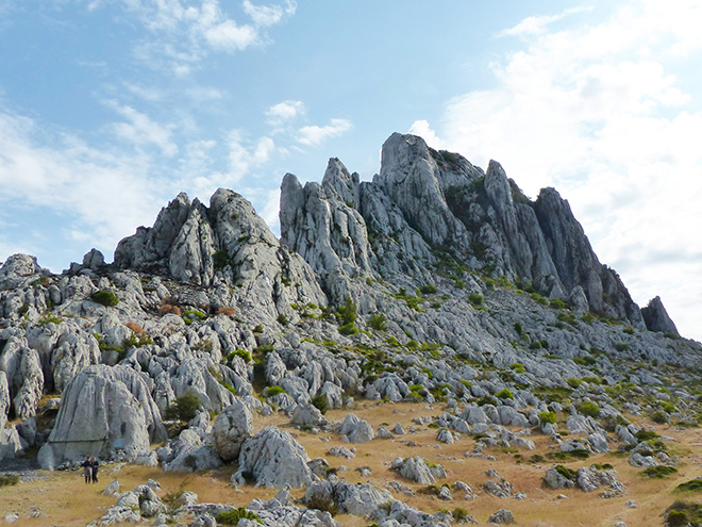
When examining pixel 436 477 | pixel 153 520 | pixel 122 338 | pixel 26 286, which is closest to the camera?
pixel 153 520

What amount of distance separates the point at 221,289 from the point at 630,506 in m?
60.9

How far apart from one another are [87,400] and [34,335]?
13.5 meters

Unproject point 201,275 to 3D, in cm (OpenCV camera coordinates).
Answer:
(-2637, 206, 7800)

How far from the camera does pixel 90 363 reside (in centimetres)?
4378

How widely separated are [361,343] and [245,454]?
46942 millimetres

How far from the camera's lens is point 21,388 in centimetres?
3678

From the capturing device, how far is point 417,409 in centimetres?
5597

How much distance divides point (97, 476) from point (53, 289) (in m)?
39.3

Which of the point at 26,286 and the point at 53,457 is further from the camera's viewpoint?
the point at 26,286

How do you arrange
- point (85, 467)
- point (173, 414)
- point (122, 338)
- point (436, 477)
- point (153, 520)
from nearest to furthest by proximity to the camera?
point (153, 520) < point (85, 467) < point (436, 477) < point (173, 414) < point (122, 338)

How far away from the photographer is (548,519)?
27.7 meters

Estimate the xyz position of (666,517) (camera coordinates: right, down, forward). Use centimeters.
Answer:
(1930, 1556, 2706)

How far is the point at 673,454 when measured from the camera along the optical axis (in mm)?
42781

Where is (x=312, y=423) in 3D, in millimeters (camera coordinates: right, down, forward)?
(-4026, 16544, 45844)

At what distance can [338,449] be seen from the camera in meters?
37.9

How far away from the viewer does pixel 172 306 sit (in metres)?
64.8

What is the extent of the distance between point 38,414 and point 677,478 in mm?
51873

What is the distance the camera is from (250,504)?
965 inches

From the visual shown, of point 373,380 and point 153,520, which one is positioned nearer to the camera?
point 153,520

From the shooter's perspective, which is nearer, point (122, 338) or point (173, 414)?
point (173, 414)

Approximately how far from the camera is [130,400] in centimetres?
3512

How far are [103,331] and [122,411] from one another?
19.0 metres
